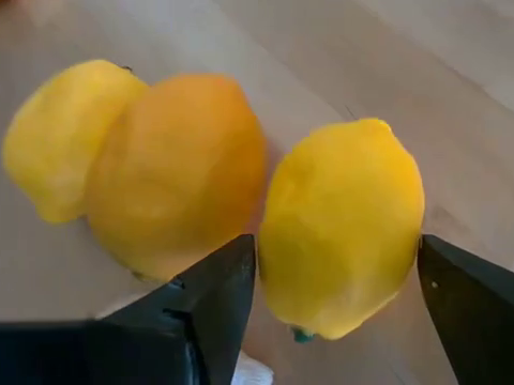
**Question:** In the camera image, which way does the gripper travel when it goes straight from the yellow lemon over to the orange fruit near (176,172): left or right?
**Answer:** left

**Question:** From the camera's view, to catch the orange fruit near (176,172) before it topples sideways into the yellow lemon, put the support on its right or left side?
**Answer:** right

